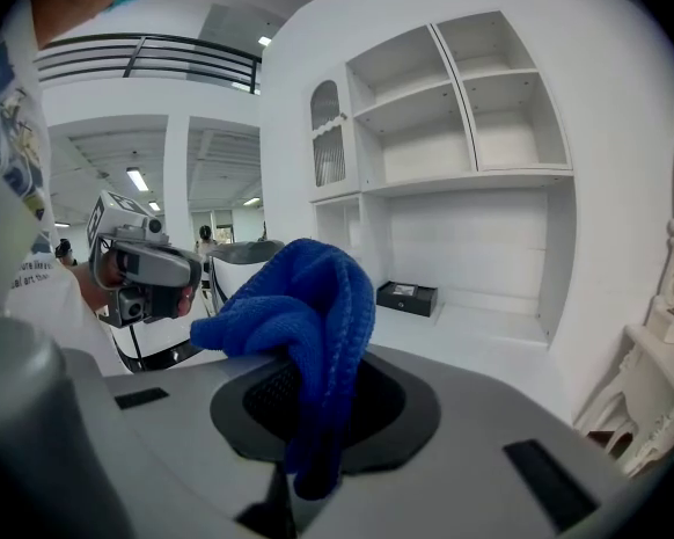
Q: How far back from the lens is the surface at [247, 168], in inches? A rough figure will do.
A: 107 inches.
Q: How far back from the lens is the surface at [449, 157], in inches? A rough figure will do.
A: 23 inches.
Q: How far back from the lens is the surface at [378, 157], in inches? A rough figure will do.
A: 28 inches.
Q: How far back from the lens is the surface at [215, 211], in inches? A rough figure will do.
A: 164 inches.
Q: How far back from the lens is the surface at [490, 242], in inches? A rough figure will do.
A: 23 inches.
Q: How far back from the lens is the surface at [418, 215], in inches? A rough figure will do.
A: 29 inches.
